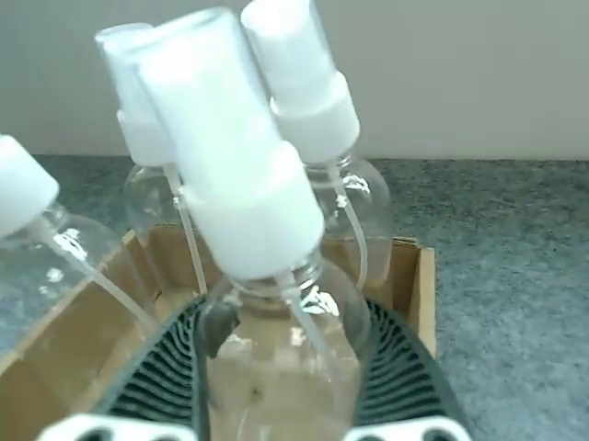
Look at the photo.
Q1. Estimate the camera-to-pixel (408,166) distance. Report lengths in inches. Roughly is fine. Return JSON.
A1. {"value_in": 13}

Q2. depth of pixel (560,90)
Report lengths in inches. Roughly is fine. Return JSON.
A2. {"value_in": 11}

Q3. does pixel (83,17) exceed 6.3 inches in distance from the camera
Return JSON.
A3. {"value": true}

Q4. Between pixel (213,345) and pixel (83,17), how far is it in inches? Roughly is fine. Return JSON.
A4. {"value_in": 14}

